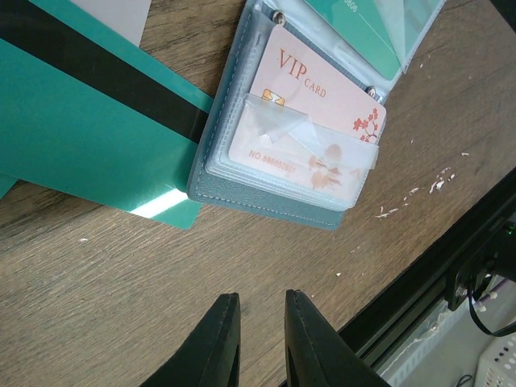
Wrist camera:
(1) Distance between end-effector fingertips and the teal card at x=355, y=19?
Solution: 132 millimeters
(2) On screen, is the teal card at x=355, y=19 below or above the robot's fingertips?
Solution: above
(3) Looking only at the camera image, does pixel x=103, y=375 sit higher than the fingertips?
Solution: no
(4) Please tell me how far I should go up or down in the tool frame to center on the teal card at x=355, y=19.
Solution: up: 84 millimeters
